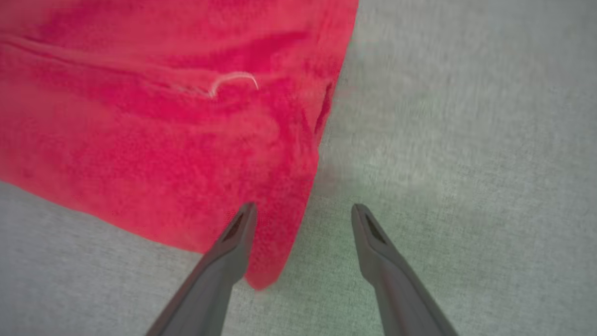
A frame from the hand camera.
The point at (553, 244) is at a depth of 0.128 metres.
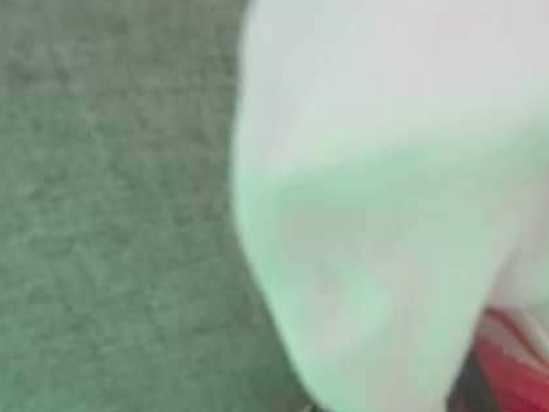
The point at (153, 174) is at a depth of 0.072 metres.
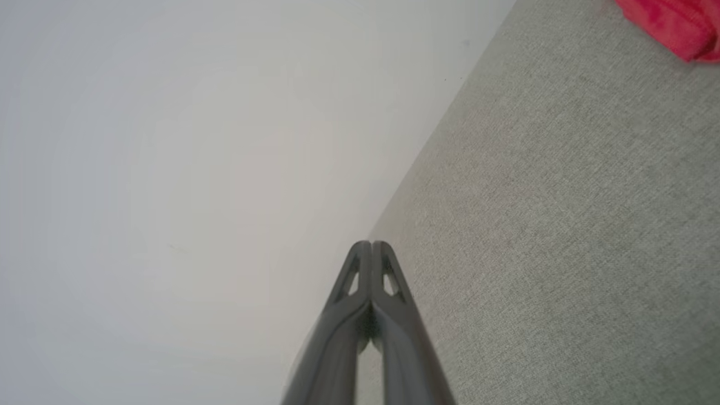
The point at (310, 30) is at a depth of 0.480 metres.
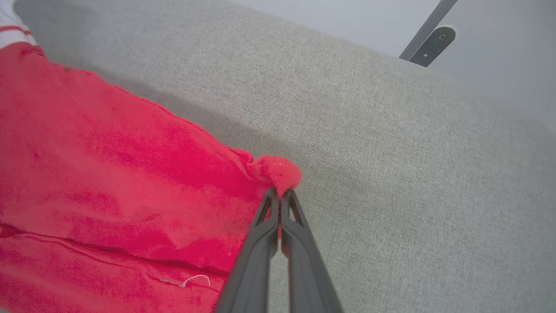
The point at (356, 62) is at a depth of 0.249 metres.
